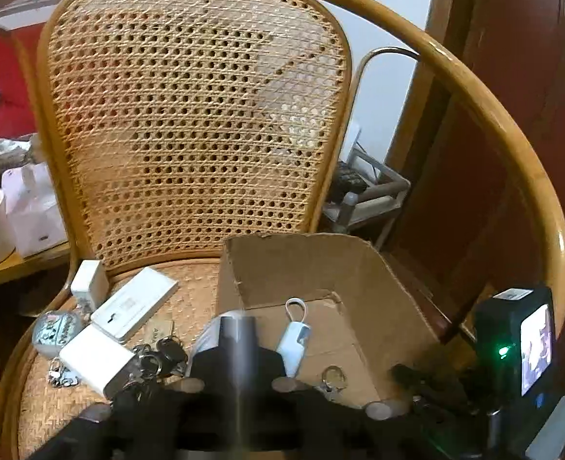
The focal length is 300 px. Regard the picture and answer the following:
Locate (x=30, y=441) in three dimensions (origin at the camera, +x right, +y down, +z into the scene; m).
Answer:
(-0.225, 0.196, 0.148)

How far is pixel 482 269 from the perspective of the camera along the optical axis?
36.02 inches

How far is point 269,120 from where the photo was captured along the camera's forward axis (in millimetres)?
355

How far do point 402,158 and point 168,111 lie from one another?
84.9 cm

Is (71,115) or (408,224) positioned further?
(408,224)

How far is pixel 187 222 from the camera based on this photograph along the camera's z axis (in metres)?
0.380

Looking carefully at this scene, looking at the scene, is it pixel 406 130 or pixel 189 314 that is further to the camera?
pixel 406 130

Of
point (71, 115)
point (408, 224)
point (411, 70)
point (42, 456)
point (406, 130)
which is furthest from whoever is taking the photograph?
point (408, 224)

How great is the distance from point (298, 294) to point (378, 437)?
0.987 ft

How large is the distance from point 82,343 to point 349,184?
25.41 inches

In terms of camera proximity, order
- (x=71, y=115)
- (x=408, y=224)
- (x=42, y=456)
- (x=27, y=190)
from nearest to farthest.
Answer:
(x=42, y=456)
(x=71, y=115)
(x=27, y=190)
(x=408, y=224)

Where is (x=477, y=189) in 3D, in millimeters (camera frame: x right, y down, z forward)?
(690, -148, 881)

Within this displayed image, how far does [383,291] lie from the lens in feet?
0.996

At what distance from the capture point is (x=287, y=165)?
15.12 inches

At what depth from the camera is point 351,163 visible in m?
1.045

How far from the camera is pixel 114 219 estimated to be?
1.047 feet

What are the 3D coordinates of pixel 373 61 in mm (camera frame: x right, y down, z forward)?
(330, -570, 874)

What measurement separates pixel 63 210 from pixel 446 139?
1.109 metres

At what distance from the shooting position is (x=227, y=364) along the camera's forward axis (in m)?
0.103

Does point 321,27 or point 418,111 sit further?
point 418,111

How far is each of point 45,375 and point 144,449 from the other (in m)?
0.279

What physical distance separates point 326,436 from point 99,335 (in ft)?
0.878

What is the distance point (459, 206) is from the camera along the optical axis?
955mm
